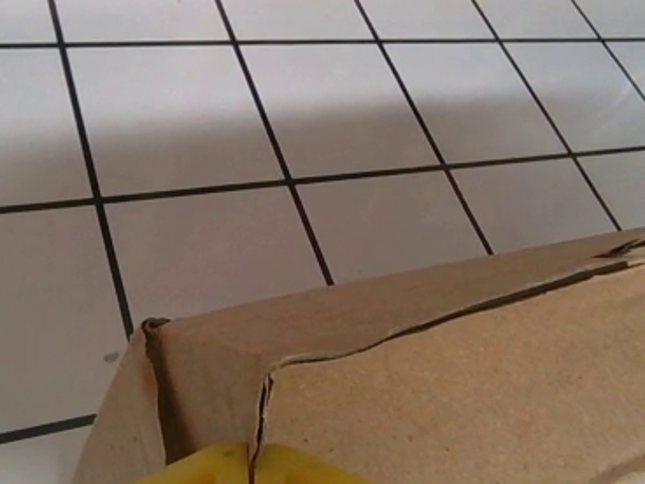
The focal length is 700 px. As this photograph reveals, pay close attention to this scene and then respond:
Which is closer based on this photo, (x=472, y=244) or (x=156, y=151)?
(x=156, y=151)

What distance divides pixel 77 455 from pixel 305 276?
0.132 metres

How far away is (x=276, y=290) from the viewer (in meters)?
0.322

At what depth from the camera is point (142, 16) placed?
0.383 m

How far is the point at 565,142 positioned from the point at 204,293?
10.70 inches

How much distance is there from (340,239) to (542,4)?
0.996ft

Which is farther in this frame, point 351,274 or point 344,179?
point 344,179

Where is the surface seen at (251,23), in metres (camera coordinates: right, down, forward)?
(-0.043, -0.131, 0.413)

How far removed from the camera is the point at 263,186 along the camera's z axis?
1.154 feet

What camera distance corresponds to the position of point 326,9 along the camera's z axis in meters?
0.446

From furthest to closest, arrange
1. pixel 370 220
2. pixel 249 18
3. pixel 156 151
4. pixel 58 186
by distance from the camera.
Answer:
pixel 249 18
pixel 370 220
pixel 156 151
pixel 58 186

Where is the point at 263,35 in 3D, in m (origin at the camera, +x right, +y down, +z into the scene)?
(-0.035, -0.123, 0.411)

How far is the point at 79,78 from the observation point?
344mm

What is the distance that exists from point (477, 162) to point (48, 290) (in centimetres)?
25.7

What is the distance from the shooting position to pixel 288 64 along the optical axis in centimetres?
40.6

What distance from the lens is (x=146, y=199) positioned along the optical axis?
0.321 meters

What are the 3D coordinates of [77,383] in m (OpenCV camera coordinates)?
(-0.096, 0.056, 0.265)

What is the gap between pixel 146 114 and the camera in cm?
34.7

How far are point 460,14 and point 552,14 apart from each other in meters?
0.088

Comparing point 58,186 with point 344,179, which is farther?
point 344,179

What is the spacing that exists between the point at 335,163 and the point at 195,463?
0.303 meters

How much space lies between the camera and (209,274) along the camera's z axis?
31.3 cm

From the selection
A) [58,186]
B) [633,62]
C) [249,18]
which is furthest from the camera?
[633,62]
